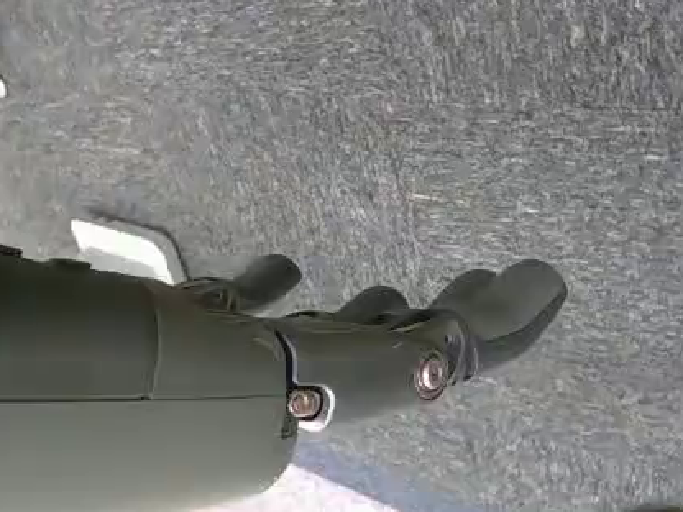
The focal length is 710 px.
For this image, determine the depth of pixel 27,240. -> 1.429 metres
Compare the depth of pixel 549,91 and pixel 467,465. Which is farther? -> pixel 467,465
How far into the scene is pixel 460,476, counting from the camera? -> 1.050 metres
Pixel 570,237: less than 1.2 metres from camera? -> yes
